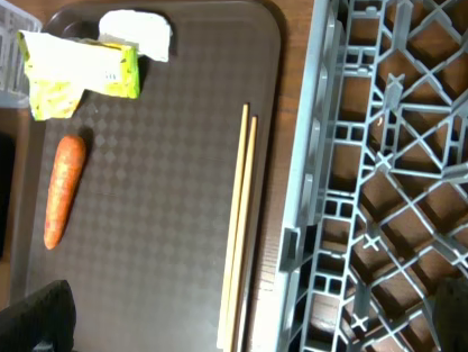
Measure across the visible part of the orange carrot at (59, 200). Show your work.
True size ≈ 13.4 cm
Edges: (48, 247), (75, 136)
Apparent size = √((75 − 48)² + (247 − 136)²) = 114 px
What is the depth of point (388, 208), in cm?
31.8
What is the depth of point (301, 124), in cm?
24.5
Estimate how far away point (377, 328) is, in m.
0.315
